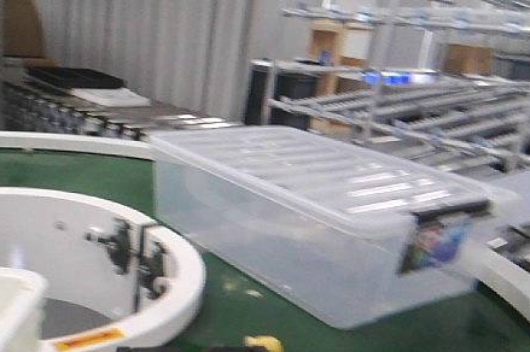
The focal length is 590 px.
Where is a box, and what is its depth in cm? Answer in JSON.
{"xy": [349, 229], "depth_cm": 77.8}
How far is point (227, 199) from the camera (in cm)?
101.4
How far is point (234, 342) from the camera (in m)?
0.789
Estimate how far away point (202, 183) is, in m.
1.073
